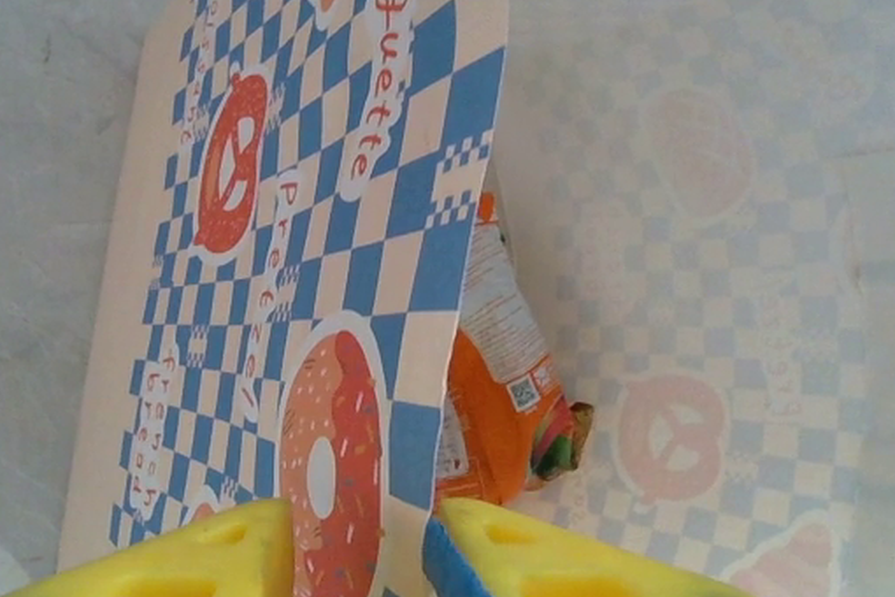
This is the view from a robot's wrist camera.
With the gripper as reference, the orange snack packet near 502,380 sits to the right.
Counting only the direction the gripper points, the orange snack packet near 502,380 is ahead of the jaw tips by 6.5 in.
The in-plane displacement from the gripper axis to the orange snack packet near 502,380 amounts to 2.3 in right and 3.5 in down.
